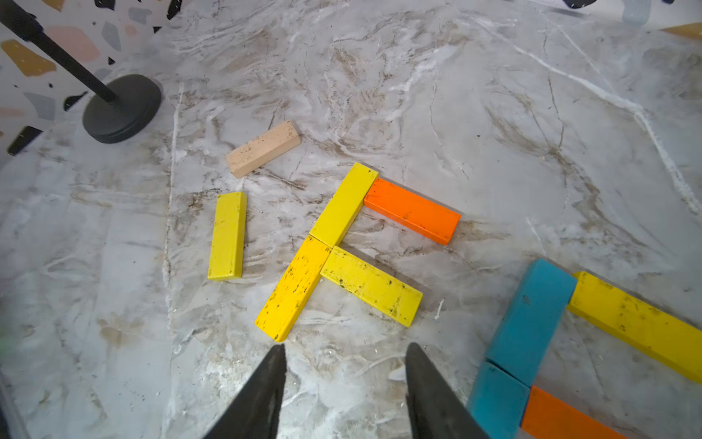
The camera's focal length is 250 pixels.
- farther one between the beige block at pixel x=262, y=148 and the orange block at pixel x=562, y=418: beige block
